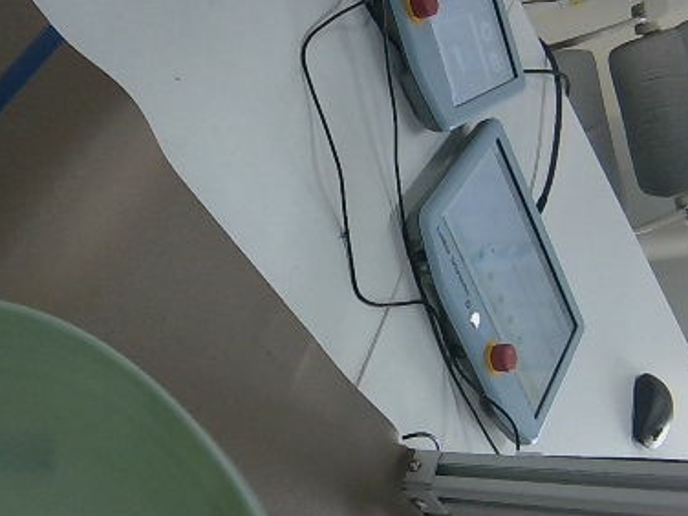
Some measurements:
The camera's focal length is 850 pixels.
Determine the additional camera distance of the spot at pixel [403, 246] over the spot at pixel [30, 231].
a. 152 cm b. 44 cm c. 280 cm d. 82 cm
b
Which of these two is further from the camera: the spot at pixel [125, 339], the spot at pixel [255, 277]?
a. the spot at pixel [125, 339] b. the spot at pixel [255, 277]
b
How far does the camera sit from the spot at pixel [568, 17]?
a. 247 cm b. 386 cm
a
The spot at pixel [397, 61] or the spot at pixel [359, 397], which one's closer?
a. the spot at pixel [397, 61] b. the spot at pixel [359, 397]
b
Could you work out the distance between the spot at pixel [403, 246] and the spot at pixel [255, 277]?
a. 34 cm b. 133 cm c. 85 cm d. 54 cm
a
